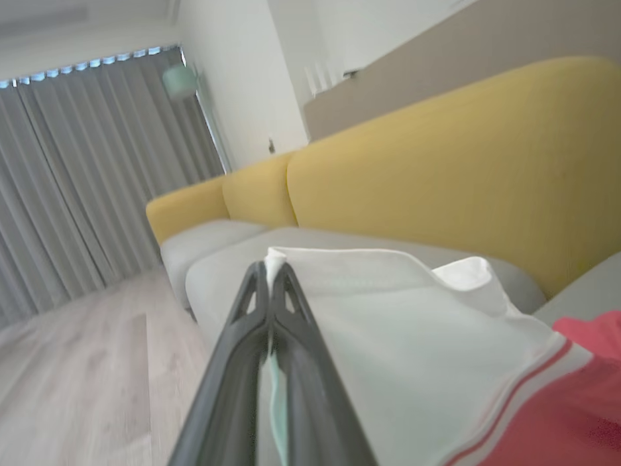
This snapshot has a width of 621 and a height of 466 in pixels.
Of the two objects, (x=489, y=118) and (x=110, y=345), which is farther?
(x=110, y=345)

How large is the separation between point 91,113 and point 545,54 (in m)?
3.343

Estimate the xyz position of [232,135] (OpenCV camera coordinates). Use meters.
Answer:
(-0.678, -0.854, 2.809)

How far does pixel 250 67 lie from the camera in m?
2.072

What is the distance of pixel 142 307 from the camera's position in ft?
6.630

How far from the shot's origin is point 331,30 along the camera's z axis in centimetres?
173.8

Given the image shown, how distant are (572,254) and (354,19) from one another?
1.431 metres

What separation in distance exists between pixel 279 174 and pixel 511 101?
108.8 cm

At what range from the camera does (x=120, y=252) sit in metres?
2.982

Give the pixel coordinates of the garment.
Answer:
(407, 337)

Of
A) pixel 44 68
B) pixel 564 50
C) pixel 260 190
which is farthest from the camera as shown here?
pixel 44 68

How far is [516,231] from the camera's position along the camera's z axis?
2.266 ft

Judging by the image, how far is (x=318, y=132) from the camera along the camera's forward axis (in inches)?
68.38

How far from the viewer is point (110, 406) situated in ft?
3.476

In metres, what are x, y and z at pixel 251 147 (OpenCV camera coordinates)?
(-0.465, -0.673, 2.543)

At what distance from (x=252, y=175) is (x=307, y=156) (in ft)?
1.943

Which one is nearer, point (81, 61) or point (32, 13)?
point (32, 13)

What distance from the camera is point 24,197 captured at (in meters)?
2.582
